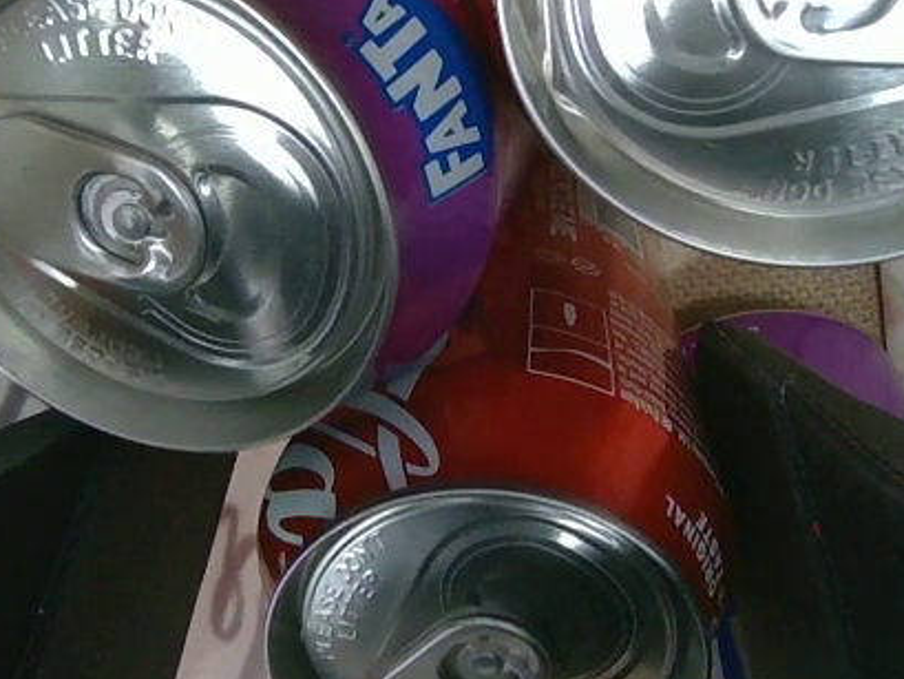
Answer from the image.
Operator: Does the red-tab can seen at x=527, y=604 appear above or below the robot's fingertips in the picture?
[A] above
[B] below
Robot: [B] below
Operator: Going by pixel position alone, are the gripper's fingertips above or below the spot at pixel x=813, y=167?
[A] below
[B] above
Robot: [A] below
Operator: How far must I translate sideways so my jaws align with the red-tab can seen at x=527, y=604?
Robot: Right: 0.3 inches.
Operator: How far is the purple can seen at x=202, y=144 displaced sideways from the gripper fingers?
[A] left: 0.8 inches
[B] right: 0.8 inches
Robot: [A] left: 0.8 inches
